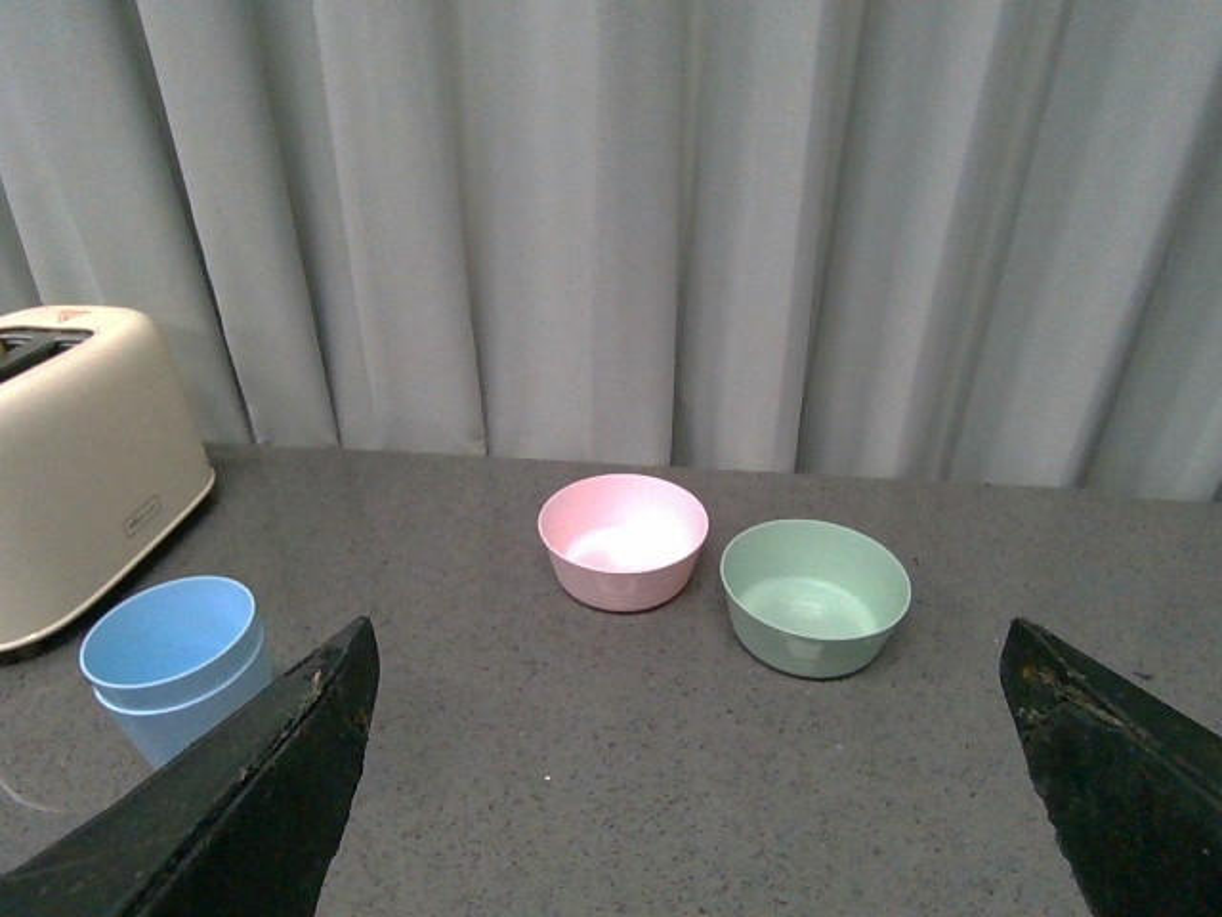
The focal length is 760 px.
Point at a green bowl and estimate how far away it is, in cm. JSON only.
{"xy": [816, 593], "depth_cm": 53.3}
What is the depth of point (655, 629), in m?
0.51
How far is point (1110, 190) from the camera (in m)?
0.56
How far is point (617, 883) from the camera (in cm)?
35.8
